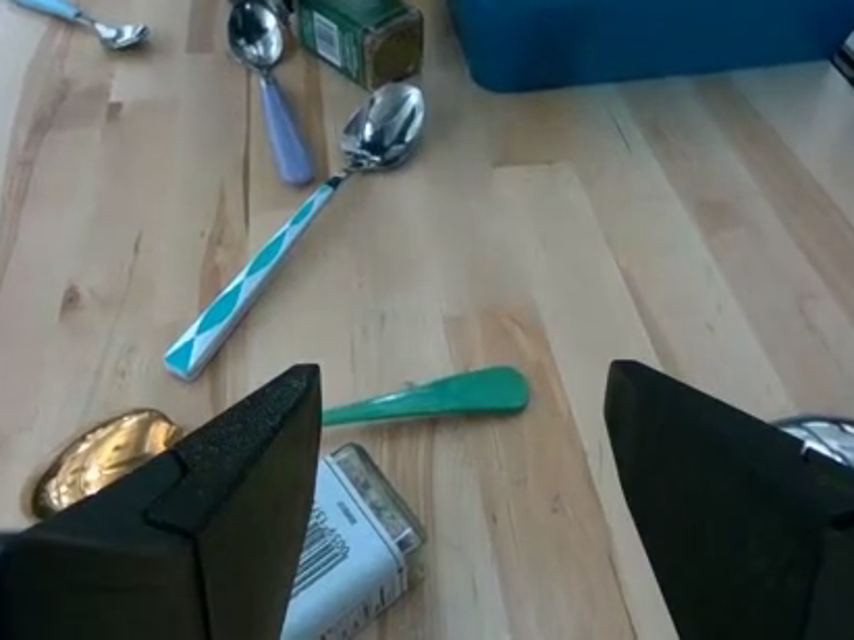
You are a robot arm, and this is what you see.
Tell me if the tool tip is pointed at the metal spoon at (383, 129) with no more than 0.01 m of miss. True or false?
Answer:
False.
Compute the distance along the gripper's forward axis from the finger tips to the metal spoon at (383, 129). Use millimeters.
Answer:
270
